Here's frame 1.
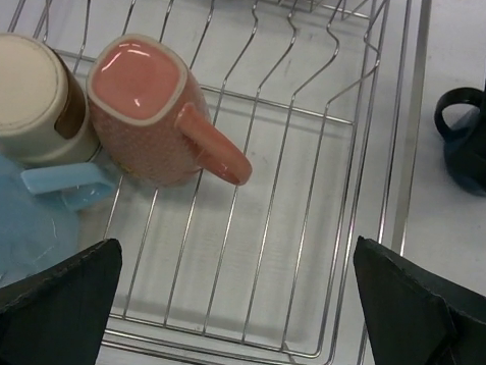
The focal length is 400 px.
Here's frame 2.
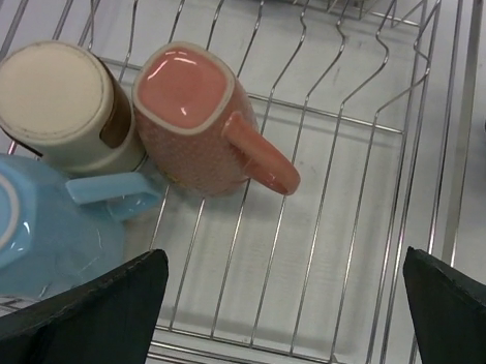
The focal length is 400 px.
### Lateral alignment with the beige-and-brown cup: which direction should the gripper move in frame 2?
left

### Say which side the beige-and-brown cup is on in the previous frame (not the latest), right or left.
left

